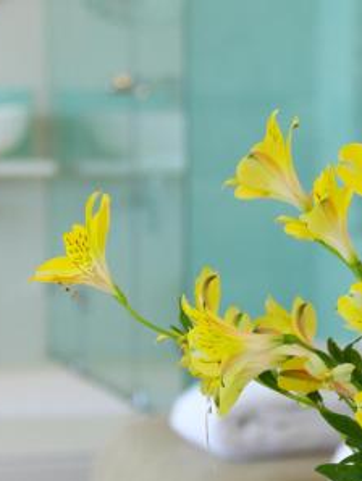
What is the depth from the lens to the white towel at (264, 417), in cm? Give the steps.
Opposite edges: (170, 426), (322, 418)
Actual size parallel to the image plane ≈ 19.6 cm
Apparent size = √((322 − 170)² + (426 − 418)²) = 152 px
Focal length ≈ 2030 px
Distance = focal length × actual size / apparent size = 2030 × 19.6 / 152 = 261.8 cm
